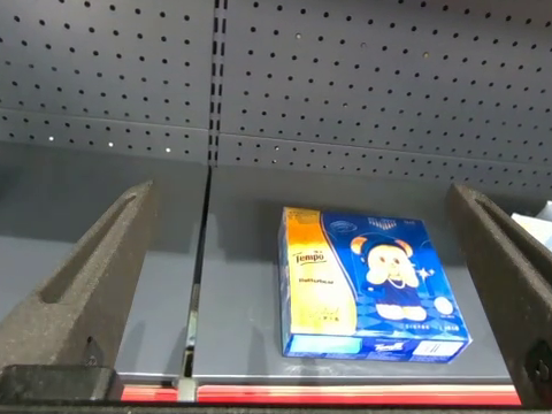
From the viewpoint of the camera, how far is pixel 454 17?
402mm

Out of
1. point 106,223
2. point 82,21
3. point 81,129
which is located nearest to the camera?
point 106,223

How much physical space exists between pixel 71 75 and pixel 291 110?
0.253 m

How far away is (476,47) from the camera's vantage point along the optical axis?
0.425 metres

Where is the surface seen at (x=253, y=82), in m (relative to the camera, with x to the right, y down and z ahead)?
(-0.025, -0.144, 0.439)

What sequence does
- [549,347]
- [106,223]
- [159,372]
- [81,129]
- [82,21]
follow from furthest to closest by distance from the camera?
[81,129] > [82,21] > [159,372] > [106,223] > [549,347]

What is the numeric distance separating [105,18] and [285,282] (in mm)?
322

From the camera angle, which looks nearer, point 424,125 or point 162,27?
point 162,27

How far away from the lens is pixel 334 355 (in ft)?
1.097

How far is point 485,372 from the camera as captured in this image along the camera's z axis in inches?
13.97

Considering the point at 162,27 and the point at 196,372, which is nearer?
the point at 196,372

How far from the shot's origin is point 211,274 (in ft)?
1.266

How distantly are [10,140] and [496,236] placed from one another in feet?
1.813

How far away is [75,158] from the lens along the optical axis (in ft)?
1.557

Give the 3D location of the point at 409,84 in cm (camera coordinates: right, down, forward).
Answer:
(15.9, -14.4, 44.9)

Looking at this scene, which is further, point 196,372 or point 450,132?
point 450,132

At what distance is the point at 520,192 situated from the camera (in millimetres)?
567

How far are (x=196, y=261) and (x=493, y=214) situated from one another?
324 millimetres

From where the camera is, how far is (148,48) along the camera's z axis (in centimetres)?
40.6

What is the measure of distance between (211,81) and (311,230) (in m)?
0.208

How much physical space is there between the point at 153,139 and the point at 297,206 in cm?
20.1

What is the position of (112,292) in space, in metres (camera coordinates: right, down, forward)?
(-0.039, 0.021, 0.091)

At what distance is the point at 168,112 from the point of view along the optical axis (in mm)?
456
